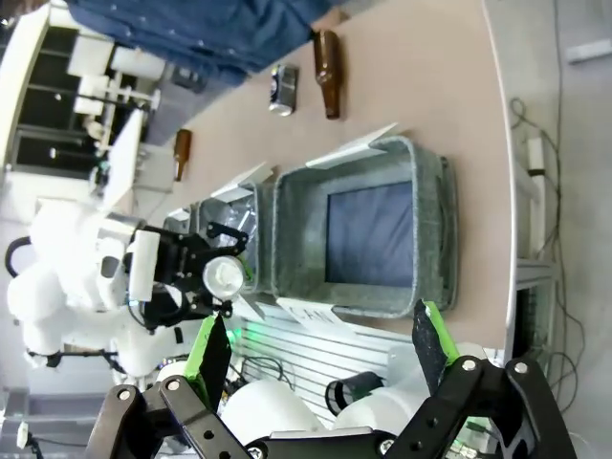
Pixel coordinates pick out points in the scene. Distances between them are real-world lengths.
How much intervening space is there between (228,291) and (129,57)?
15.548 feet

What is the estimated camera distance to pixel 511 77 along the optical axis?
1146mm

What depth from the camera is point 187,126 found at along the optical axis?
4.077ft

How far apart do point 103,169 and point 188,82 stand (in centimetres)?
194.9

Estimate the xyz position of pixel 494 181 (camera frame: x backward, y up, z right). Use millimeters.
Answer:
(-409, 71, 247)

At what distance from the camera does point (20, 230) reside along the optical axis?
4.150 m

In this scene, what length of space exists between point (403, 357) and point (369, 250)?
251mm

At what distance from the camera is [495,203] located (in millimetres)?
407

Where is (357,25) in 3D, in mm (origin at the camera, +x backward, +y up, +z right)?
(-608, 421, 102)

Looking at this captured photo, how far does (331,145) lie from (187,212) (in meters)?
0.521

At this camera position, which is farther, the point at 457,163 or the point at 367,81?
the point at 367,81

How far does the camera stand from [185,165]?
4.023ft

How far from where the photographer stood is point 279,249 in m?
0.600

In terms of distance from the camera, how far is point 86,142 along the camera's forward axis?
488.5 centimetres

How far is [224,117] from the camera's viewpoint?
1011 mm

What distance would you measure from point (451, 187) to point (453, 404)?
0.411m

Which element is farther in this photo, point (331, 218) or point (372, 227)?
point (331, 218)

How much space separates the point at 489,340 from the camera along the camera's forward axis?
398mm

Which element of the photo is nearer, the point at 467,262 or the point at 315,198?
the point at 467,262

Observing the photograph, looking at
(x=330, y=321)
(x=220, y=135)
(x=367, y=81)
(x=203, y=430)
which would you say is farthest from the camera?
(x=220, y=135)

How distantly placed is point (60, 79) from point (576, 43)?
21.298 feet

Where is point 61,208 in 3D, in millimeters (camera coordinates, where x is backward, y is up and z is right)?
(-428, 39, -362)

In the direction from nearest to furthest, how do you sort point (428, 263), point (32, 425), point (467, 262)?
1. point (428, 263)
2. point (467, 262)
3. point (32, 425)
